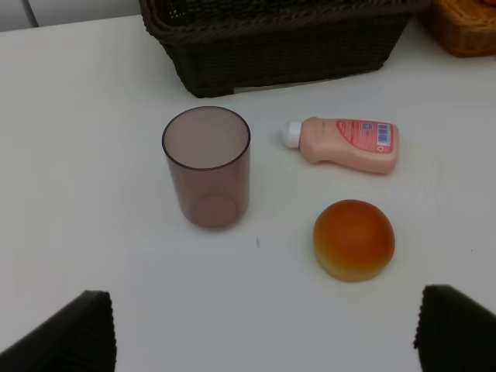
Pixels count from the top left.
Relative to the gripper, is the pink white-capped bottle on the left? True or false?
false
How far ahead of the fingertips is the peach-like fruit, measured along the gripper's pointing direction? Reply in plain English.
The along-axis distance from the fingertips to the peach-like fruit works out to 22.7 centimetres.
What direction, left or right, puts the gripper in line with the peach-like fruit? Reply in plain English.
In the photo, the peach-like fruit is found to the right of the gripper.
